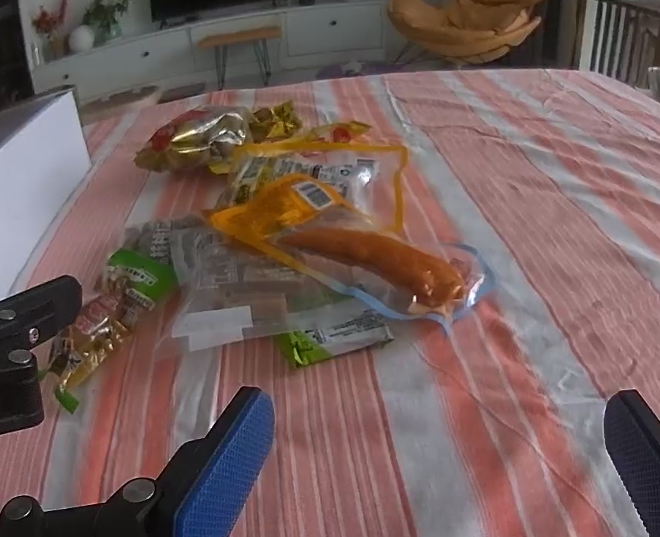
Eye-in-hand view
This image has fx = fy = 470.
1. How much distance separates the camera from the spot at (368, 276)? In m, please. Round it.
0.27 m.
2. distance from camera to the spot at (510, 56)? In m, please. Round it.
It's 2.26 m away.
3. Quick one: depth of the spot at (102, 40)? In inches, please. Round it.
Close to 102 in.
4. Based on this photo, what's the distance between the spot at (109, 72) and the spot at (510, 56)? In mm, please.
Best guess: 2453 mm.
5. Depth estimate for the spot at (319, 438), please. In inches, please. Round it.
That's 9 in.
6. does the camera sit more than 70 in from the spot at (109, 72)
yes
